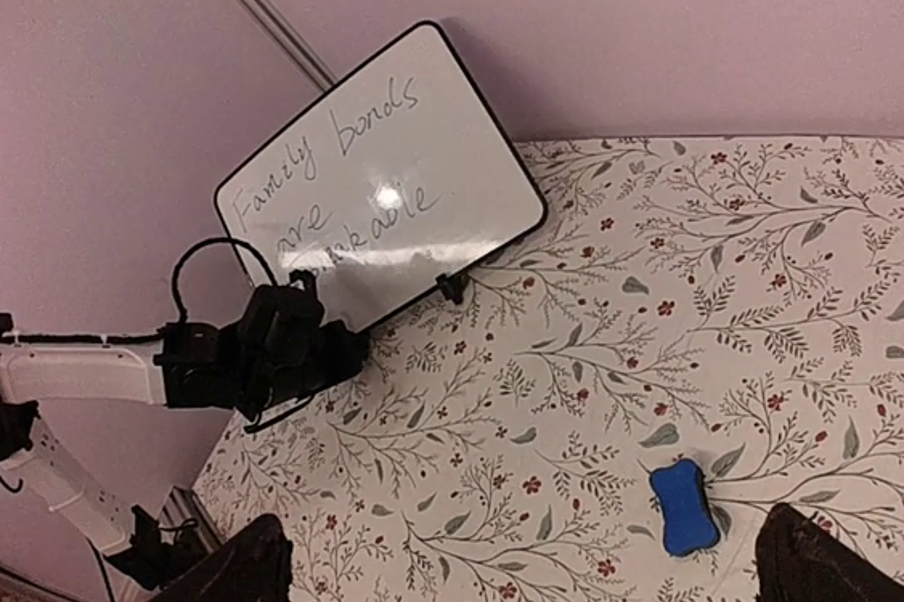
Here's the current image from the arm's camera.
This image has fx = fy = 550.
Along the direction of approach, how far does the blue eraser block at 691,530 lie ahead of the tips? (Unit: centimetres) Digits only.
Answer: 16.7
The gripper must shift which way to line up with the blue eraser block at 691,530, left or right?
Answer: right
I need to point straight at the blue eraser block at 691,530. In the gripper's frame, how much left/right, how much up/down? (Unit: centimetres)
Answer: 12.2 right, then 22.5 down
